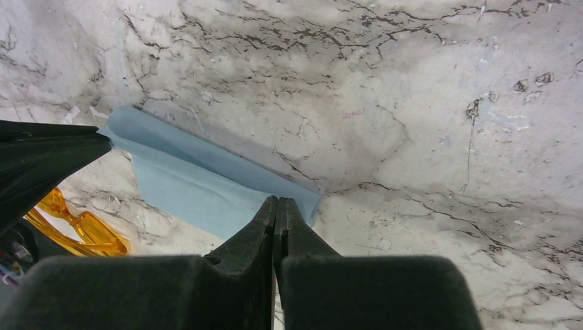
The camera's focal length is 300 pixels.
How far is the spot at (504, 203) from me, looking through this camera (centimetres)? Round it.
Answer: Around 13 cm
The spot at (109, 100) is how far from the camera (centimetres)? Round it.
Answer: Around 20 cm
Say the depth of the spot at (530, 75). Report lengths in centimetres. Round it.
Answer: Around 11 cm
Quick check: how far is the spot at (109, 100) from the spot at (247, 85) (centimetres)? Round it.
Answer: Around 11 cm
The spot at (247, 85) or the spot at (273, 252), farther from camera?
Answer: The spot at (247, 85)
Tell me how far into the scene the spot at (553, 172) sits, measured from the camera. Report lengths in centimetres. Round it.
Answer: Around 12 cm
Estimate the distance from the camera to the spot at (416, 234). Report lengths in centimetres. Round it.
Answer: Around 16 cm
